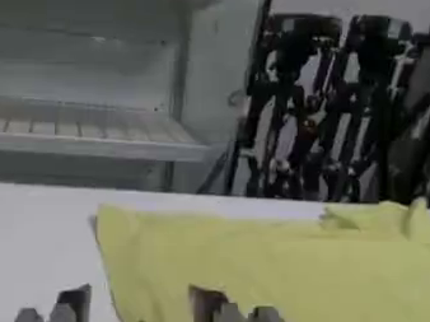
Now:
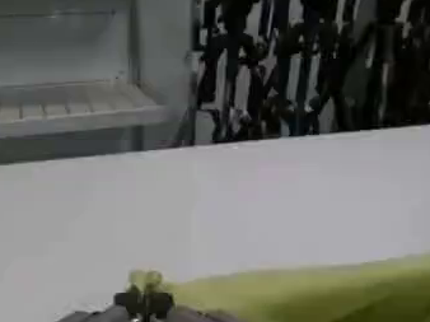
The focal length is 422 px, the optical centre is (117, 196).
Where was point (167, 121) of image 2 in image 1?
[202, 161]
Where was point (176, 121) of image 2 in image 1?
[211, 162]
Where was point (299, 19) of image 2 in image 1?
[354, 78]
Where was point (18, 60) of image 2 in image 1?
[61, 76]
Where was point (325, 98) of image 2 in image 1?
[368, 162]
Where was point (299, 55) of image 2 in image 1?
[349, 114]
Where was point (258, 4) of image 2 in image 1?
[316, 57]
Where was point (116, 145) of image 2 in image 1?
[144, 177]
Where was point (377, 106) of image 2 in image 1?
[426, 179]
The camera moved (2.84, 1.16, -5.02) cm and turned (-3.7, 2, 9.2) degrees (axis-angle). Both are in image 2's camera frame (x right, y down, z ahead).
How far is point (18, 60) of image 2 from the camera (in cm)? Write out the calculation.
In image 1: (61, 76)
Lens distortion: small
With the camera's turn undone = (61, 76) rotated by (3.7, -2, -9.2) degrees = (23, 57)
Shift in x = 23 - 18 = 5 px, too small to triangulate
Depth ≈ 125.0 cm
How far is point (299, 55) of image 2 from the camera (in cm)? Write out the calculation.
In image 1: (349, 114)
Lens distortion: small
With the camera's turn undone = (349, 114) rotated by (3.7, -2, -9.2) degrees = (316, 52)
Shift in x = 316 - 299 = 17 px
Pixels from centre = 316 - 117 = 199 px
Depth = (focal length × move right - pixels from centre × move ahead) / shift = (422 × 2.84 - 199 × (-5.02)) / 17 = (1198.48 - (-998.98)) / 17 = 2197.46 / 17 = 129.3 cm
